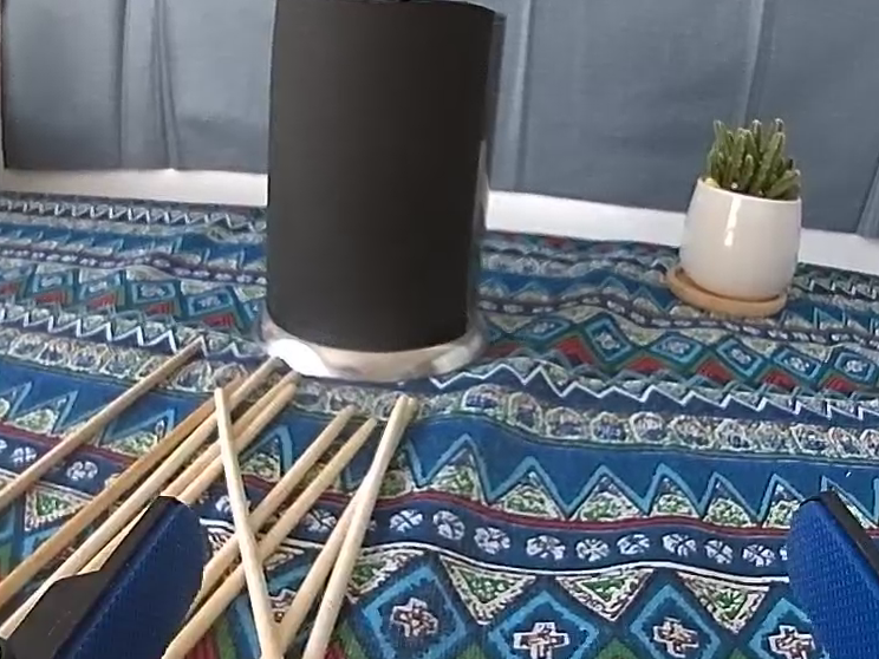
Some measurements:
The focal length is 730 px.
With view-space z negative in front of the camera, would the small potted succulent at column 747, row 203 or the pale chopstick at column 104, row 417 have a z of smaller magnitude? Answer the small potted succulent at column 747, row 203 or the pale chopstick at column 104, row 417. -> The pale chopstick
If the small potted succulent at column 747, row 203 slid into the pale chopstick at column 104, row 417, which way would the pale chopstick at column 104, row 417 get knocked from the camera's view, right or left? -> Left
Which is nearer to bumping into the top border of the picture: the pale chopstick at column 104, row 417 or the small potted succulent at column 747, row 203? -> The small potted succulent
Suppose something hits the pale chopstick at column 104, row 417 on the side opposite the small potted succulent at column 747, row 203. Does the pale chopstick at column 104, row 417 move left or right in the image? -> Right
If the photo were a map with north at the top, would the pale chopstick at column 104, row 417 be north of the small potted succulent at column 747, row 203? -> No
